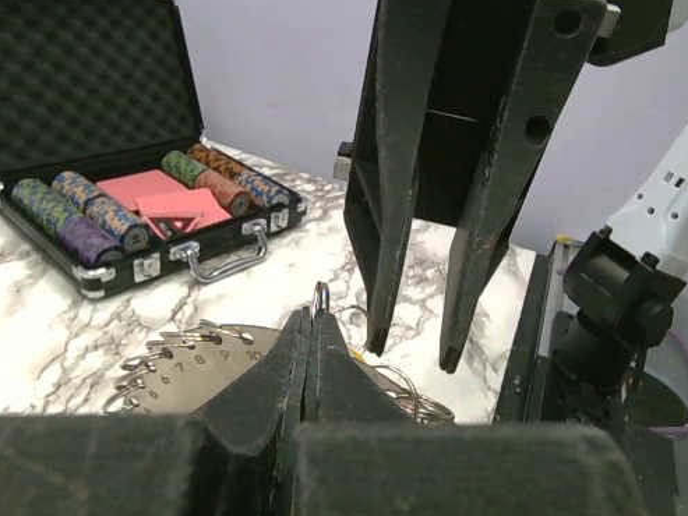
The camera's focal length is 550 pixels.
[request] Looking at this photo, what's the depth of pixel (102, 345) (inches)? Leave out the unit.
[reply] 18.5
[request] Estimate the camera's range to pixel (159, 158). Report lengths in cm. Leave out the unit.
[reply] 73.6
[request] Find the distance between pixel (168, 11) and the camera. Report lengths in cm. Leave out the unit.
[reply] 73.8
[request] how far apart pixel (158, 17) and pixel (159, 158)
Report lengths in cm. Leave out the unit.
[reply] 19.0
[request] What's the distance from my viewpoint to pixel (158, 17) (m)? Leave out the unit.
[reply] 0.730
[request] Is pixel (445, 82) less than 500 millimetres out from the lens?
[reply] yes
